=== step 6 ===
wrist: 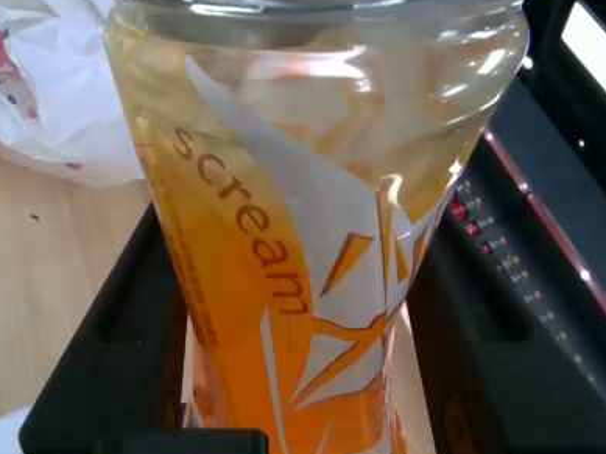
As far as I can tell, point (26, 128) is 20.5 cm from the camera.
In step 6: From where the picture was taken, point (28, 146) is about 20.9 cm away.
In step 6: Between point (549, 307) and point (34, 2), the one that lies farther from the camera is point (549, 307).
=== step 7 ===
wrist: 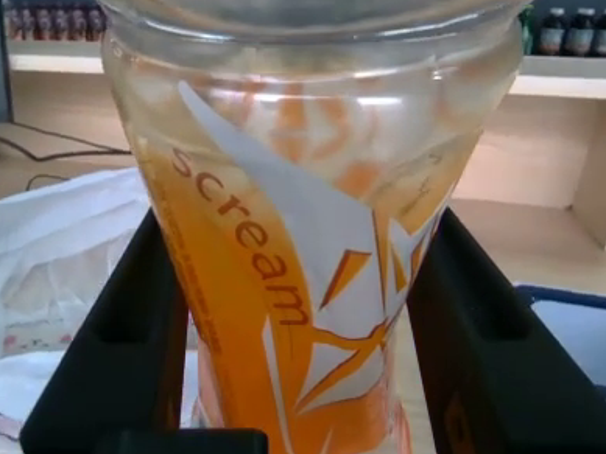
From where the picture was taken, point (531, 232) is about 58.6 cm away.
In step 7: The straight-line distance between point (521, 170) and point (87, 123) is 57.8 cm.
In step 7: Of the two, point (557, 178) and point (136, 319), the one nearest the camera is point (136, 319).
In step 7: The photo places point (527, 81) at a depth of 49.8 cm.
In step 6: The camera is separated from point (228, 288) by 8.3 cm.
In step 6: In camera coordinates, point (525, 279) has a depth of 202.4 cm.
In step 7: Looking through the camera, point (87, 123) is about 69.7 cm away.
